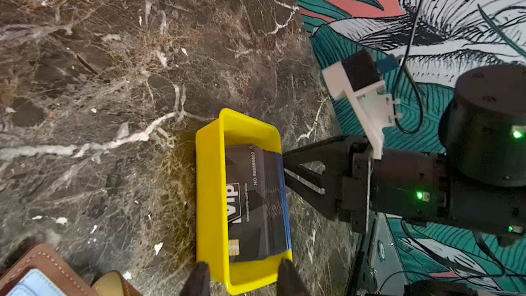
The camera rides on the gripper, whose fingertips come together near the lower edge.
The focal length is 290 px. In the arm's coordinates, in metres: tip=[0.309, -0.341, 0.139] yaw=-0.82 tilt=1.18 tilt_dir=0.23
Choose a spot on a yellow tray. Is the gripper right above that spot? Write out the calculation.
Yellow tray: pixel (207, 182)
Going straight down, the gripper lands at: (74, 273)
Offset right in the picture ≈ 0.082 m
Offset up in the picture ≈ 0.060 m
Picture right, in the arm's axes = (cos(yaw), sin(yaw)) = (cos(-0.82), sin(-0.82)) = (0.682, -0.731)
Picture up, in the arm's axes = (-sin(yaw), cos(yaw)) = (0.731, 0.682)
Move = offset right × picture right + offset up × picture up = 0.082 × (0.682, -0.731) + 0.060 × (0.731, 0.682) = (0.100, -0.019) m
Target = tip + move = (0.309, -0.341) + (0.100, -0.019) = (0.409, -0.360) m
Length of the move = √(0.100² + (-0.019)²) = 0.102 m
Lined up (within 0.02 m)? 0.102 ≥ 0.02, so no
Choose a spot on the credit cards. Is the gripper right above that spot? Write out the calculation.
Credit cards: pixel (254, 206)
Going straight down, the gripper lands at: (74, 273)
Offset right in the picture ≈ 0.121 m
Offset up in the picture ≈ 0.046 m
Picture right, in the arm's axes = (cos(yaw), sin(yaw)) = (cos(-0.82), sin(-0.82)) = (0.682, -0.731)
Picture up, in the arm's axes = (-sin(yaw), cos(yaw)) = (0.731, 0.682)
Move = offset right × picture right + offset up × picture up = 0.121 × (0.682, -0.731) + 0.046 × (0.731, 0.682) = (0.116, -0.057) m
Target = tip + move = (0.309, -0.341) + (0.116, -0.057) = (0.425, -0.398) m
Length of the move = √(0.116² + (-0.057)²) = 0.129 m
Lined up (within 0.02 m)? 0.129 ≥ 0.02, so no
